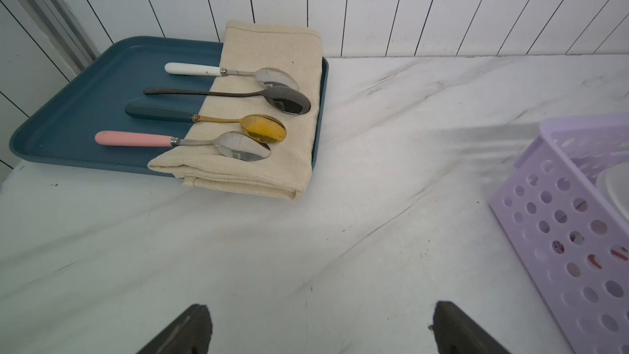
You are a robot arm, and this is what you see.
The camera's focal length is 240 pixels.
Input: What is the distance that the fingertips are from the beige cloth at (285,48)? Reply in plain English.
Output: I'd put it at 12.3 inches.
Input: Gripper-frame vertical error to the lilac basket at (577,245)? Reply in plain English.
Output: Shift 0.8 inches down.
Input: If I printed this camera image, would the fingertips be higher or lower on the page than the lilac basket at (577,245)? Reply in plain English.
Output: The fingertips are lower in the camera image.
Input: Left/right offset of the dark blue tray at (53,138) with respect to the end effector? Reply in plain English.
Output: 10.7 inches left or so.
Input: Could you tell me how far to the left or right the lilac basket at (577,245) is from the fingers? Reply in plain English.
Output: About 6.8 inches right, I think.
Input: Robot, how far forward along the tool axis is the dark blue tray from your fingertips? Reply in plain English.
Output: Estimated 7.0 inches.
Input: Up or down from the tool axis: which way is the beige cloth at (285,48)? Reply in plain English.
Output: Shift up.
